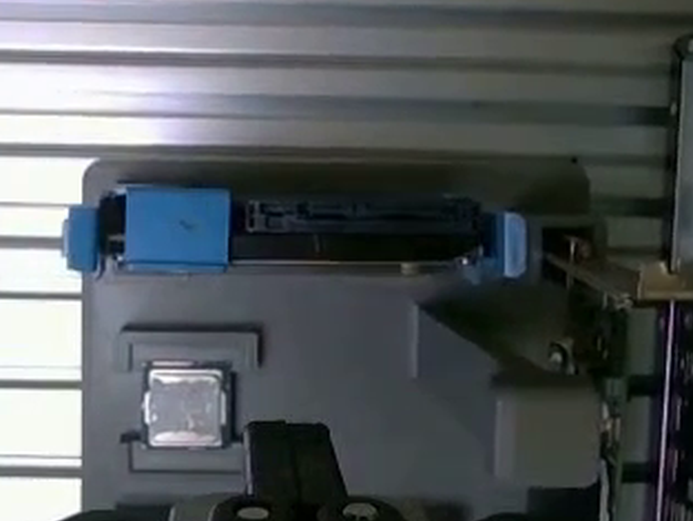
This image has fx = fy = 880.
Prompt: Does the surface at (468,233) lie farther from the camera than the surface at (322,444)?
Response: Yep

Prompt: Please report the distance between the lens and the surface at (350,284).
Response: Estimated at 0.376 m.

Prompt: What depth would a depth sensor at the camera report for the surface at (136,382)?
Response: The depth is 0.363 m.

Prompt: Estimate how far from the lens the surface at (149,80) is.
Response: 0.363 m or so.

Prompt: What distance separates the surface at (671,424) from the camera?
Response: That's 0.396 m.

Prompt: Tell me if the surface at (191,382) is nearer to the camera than 0.2 m.
Response: Nope

